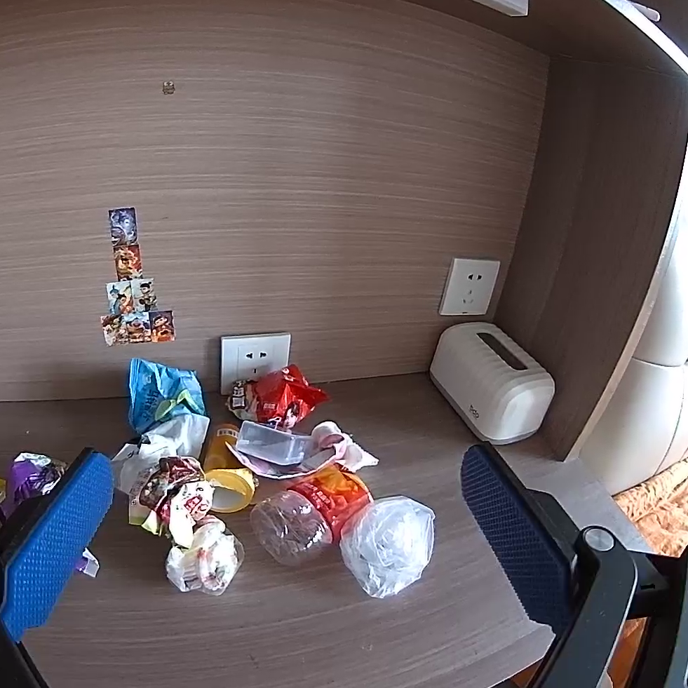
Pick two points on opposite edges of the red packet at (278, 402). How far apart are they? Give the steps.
Actual size ~ 7.2 cm
Edge pixels: (257, 378), (297, 424)
Size in pixels = sqrt((297 - 257)**2 + (424 - 378)**2) = 61 px
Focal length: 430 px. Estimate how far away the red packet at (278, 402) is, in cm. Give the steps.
Depth = focal length * actual size / size in pixels = 430 * 7.2 / 61 = 50.8 cm
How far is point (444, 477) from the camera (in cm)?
44.7
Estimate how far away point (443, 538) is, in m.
0.375
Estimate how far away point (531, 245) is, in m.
0.518
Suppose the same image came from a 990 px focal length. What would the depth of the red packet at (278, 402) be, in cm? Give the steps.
Depth = focal length * actual size / size in pixels = 990 * 7.2 / 61 = 116.9 cm
